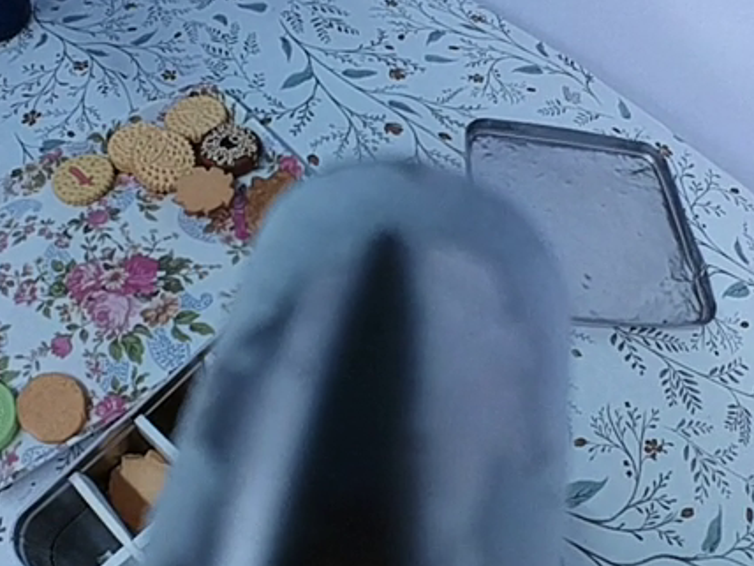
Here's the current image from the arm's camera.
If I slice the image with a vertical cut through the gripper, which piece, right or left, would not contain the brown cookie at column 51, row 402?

right

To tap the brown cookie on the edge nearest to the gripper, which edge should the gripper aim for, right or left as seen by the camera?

right

